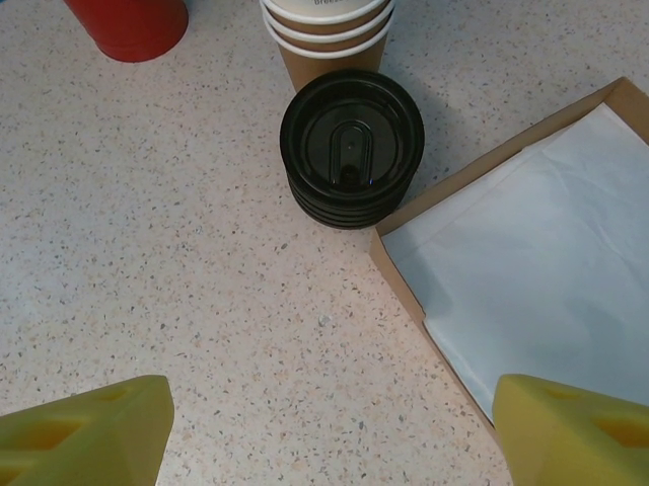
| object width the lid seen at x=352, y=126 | 90 mm. |
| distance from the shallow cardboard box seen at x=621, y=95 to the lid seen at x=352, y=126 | 190 mm. |
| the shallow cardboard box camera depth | 274 mm. |
